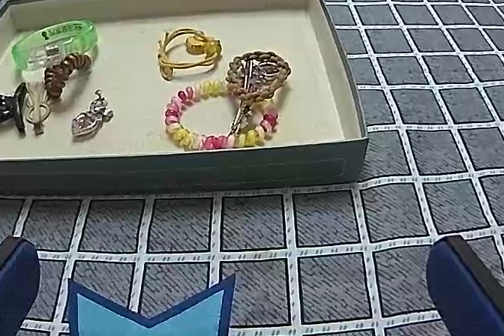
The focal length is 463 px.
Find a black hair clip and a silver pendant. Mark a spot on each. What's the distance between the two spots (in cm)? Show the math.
Black hair clip: at (8, 109), depth ≈ 30.4 cm
Silver pendant: at (92, 116), depth ≈ 30.2 cm
Offset across the image ≈ 6.6 cm
Depth offset = 30.4 − 30.2 = 0.2 cm
Straight-line distance = √(offset across the image² + depth offset²) = √(6.6² + 0.2²) = 6.6 cm
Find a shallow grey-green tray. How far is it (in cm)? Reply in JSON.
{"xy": [139, 172], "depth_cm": 24.8}
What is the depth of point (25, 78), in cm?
35.3
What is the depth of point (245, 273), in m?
0.221
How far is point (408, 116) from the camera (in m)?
0.295
